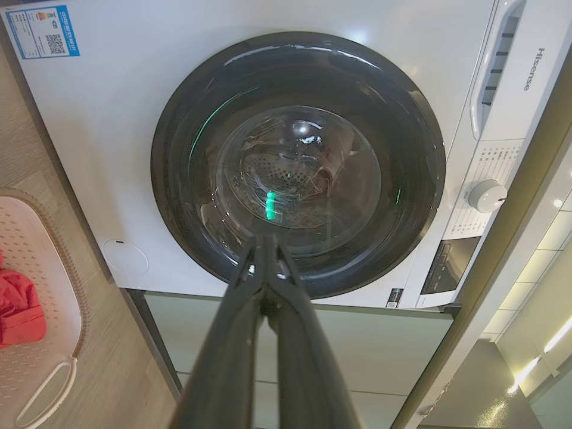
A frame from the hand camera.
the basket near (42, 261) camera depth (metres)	0.42
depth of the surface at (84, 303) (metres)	0.45
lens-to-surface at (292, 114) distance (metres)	0.46
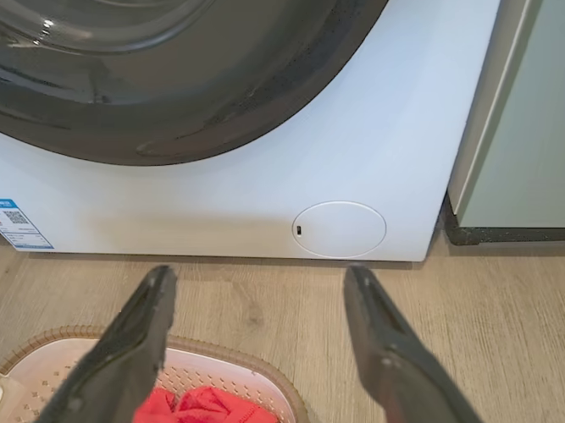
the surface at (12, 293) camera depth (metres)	0.60
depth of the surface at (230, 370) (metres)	0.38
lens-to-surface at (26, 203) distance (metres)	0.52
